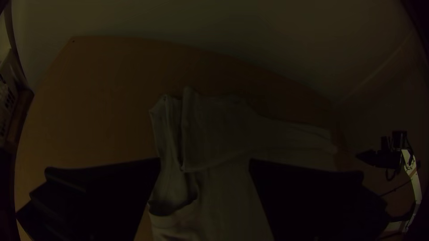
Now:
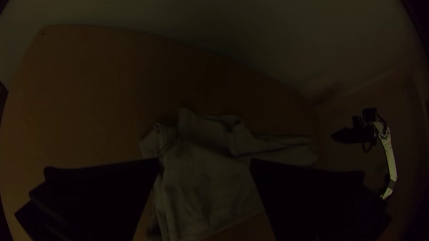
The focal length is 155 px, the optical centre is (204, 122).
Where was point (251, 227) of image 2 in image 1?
[263, 210]
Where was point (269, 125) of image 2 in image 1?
[277, 112]
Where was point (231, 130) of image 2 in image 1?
[234, 108]
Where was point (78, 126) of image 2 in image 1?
[100, 100]
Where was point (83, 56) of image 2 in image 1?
[108, 55]
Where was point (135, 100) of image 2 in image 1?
[148, 84]
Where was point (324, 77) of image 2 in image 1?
[331, 69]
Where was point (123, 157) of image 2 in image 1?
[134, 123]
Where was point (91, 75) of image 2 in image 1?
[114, 67]
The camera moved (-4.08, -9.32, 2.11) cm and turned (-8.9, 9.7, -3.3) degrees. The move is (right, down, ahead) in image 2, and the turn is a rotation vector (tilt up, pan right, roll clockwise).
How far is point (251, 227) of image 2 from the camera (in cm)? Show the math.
Same point in image 1: (263, 210)
Lens distortion: too large to triangulate
Depth by eye ≈ 26.6 cm
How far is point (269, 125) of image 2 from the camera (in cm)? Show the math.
Same point in image 1: (277, 112)
Lens distortion: too large to triangulate
Depth by eye ≈ 40.6 cm
